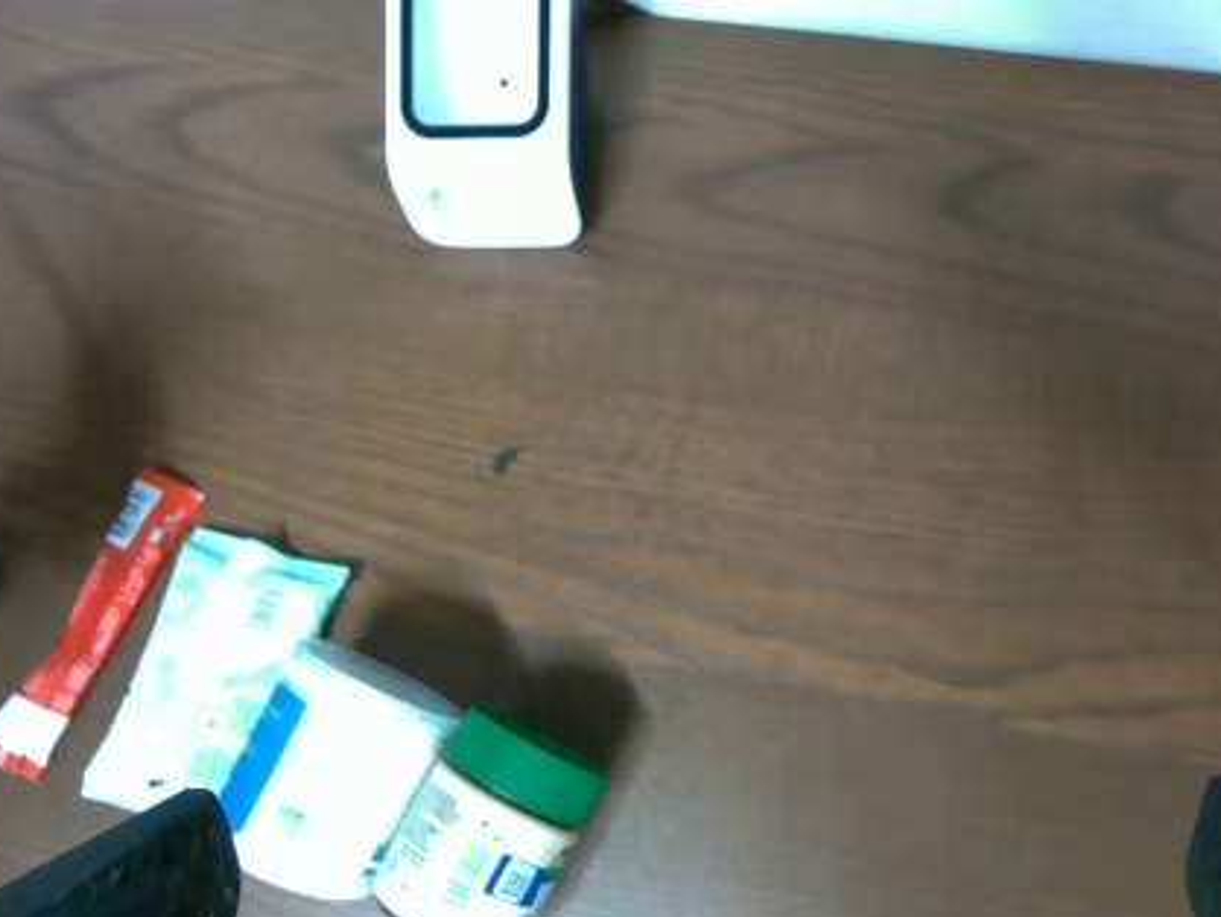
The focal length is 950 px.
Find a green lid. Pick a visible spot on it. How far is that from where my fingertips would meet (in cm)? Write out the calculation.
Where the fingertips would meet: pixel (693, 869), depth: about 9.5 cm
Green lid: pixel (533, 772), depth: about 37.5 cm
Ahead = object depth - fingertip depth = 37.5 - 9.5 = 28.0 cm
Right of the fingertips: about -6.4 cm
Down from the fingertips: about 6.5 cm
Total distance = sqrt(ahead^2 + right^2 + down^2) = sqrt(28.0^2 + (-6.4)^2 + 6.5^2) = 29.4 cm
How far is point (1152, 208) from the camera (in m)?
0.473
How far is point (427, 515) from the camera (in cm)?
46.8
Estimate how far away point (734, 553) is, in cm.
45.0
